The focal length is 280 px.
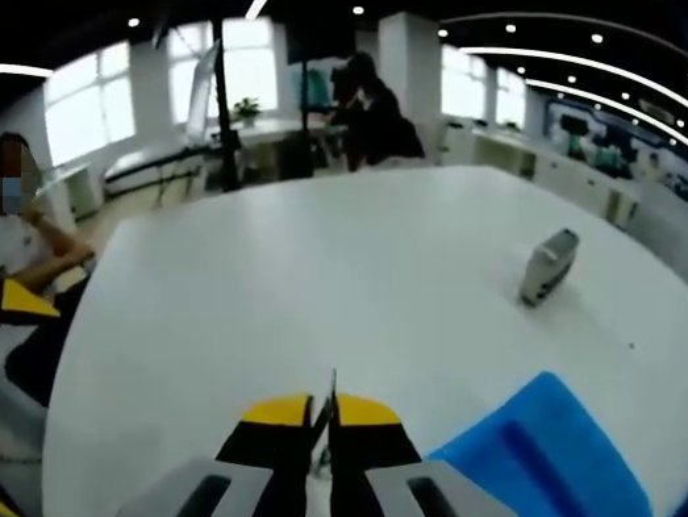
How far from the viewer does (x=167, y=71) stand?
2654mm

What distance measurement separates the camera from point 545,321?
24.2 cm

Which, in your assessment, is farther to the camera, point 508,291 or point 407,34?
point 407,34

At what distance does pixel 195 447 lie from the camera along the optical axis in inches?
5.24

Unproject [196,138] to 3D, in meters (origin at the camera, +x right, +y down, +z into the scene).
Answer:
(-0.338, -0.282, 0.537)

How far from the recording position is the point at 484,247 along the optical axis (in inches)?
14.77

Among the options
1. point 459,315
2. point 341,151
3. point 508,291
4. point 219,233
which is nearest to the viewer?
point 459,315

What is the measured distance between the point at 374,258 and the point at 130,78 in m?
4.462

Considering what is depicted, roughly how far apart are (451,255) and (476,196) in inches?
12.26

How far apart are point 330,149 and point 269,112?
7.240 ft

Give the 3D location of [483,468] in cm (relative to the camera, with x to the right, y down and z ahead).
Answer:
(9.5, 13.6, 12.5)

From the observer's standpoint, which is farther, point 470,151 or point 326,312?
point 470,151

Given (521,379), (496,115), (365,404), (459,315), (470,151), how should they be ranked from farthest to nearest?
(496,115) > (470,151) > (459,315) > (521,379) > (365,404)

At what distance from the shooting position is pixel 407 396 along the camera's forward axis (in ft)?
0.599

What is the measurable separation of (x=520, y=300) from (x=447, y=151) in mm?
3100

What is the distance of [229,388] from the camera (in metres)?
0.180

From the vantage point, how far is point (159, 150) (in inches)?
22.74

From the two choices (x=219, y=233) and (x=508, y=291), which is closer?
(x=508, y=291)

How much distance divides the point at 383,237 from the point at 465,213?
0.203 meters

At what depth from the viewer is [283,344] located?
0.223 meters

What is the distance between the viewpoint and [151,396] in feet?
0.521

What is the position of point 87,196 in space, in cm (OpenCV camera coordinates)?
(-350.0, -86.6, 252.2)

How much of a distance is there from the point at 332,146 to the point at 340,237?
1.878 metres
